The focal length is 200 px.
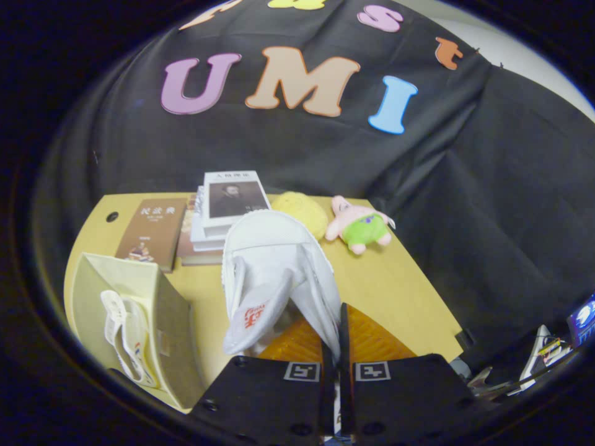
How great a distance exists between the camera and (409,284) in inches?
19.28

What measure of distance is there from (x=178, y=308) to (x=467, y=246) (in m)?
1.055

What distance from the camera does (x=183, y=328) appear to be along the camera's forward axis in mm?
277

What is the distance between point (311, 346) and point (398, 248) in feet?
2.019

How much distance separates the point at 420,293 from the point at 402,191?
66.9 cm

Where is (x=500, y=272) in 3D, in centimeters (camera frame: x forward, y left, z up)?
(47.7, -79.4, -22.4)

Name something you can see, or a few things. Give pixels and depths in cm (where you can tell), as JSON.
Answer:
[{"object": "storage box", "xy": [143, 322]}, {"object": "pink star-shaped plush toy", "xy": [359, 225], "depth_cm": 55.0}, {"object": "table", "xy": [390, 290], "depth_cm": 47.1}, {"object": "white shoe", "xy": [276, 279]}, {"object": "round yellow plush", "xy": [303, 211], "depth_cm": 53.8}, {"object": "brown book", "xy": [152, 233]}]

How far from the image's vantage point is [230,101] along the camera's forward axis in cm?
58.1

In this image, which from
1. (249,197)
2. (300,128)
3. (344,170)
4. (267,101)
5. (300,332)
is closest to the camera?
(300,332)

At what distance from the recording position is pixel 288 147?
2.499ft

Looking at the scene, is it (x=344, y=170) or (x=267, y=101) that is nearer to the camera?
(x=267, y=101)

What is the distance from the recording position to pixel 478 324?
0.505 meters

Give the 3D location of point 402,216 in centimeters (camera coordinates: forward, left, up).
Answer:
(107.1, -60.7, 4.9)

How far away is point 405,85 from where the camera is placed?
545 mm

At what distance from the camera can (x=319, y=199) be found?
0.823 meters

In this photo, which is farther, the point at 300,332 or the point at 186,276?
the point at 186,276

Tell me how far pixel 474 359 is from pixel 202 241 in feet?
3.984

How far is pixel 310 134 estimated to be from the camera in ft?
2.386
